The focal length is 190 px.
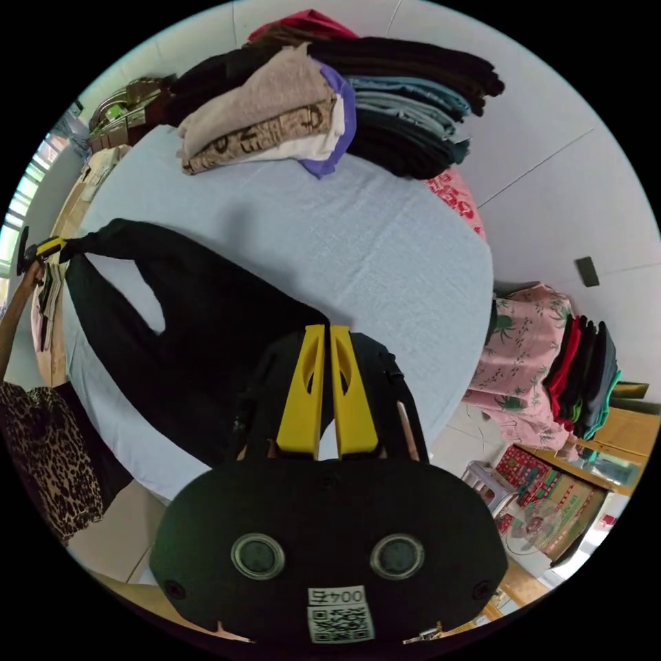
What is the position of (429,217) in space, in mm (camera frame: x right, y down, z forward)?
(223, -270, 356)

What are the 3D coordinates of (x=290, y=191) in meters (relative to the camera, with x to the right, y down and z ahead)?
(-0.087, -0.295, 0.324)

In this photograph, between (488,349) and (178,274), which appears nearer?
(178,274)

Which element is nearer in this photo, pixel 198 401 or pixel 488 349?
pixel 198 401

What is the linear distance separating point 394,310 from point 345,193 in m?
0.266

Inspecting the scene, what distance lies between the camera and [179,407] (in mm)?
281

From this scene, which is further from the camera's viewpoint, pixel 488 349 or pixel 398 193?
pixel 488 349

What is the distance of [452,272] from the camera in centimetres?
36.1

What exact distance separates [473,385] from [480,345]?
2.373 feet

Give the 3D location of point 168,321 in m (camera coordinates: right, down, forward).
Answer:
(-0.318, -0.028, 0.291)

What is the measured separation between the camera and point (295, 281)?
1.073 feet

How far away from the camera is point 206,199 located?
304 mm

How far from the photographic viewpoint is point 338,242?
33.5cm

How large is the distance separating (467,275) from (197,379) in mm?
600

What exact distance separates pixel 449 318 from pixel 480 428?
1.767 m

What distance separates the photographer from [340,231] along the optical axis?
0.335m

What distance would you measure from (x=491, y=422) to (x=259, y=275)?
2196 millimetres

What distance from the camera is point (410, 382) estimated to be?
0.349 m

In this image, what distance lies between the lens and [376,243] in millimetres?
342

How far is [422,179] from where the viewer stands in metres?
0.344

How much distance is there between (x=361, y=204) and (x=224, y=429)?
20.10 inches
